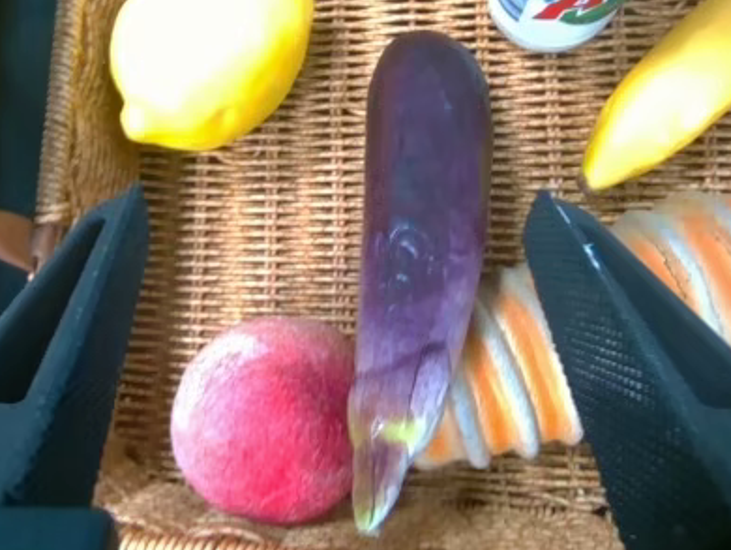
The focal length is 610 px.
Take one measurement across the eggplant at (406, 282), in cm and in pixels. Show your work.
Physical size ≈ 3.4 cm
Opposite edges: (360, 280), (476, 287)
Apparent size = √((476 − 360)² + (287 − 280)²) = 116 px
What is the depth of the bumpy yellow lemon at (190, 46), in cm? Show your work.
Physical size ≈ 6.9 cm
Opposite edges: (113, 35), (302, 62)
Apparent size = √((302 − 113)² + (62 − 35)²) = 191 px
Depth = focal length × physical size / apparent size = 610 × 6.9 / 191 = 22.0 cm
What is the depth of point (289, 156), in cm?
26.1
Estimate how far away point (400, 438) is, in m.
0.158
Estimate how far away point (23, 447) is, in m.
0.079
